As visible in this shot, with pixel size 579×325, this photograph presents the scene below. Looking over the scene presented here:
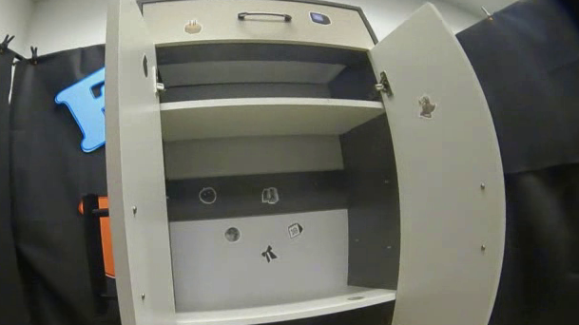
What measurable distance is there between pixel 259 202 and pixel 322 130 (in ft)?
0.909

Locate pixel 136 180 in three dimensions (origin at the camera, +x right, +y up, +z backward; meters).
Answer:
(-0.153, -0.017, -0.278)

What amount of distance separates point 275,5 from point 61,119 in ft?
2.649

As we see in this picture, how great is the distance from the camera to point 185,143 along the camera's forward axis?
0.769 metres

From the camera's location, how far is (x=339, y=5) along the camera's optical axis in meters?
0.636

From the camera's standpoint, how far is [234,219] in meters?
0.767

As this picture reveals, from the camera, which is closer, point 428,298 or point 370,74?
point 428,298

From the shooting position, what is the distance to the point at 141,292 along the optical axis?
0.775 ft

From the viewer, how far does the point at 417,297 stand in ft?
1.649

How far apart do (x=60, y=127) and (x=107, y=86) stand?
2.703 ft

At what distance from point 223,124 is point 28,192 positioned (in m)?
0.693

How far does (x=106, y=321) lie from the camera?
719mm

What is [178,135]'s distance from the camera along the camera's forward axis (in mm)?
697

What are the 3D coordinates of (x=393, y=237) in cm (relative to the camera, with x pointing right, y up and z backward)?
(23.7, -16.8, -62.7)

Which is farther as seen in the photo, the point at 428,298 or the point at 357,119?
the point at 357,119

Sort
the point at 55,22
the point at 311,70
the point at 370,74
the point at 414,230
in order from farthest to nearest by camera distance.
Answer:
1. the point at 55,22
2. the point at 311,70
3. the point at 370,74
4. the point at 414,230

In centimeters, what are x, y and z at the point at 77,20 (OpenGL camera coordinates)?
(-97.0, 92.0, -114.6)

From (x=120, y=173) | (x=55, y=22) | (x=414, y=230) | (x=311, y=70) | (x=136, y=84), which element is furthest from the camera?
(x=55, y=22)

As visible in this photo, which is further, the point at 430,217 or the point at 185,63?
the point at 185,63

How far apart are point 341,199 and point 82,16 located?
155.7 cm

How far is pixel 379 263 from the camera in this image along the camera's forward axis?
0.669 meters

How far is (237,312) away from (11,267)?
72.4cm

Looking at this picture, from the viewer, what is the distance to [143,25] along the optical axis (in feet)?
1.289
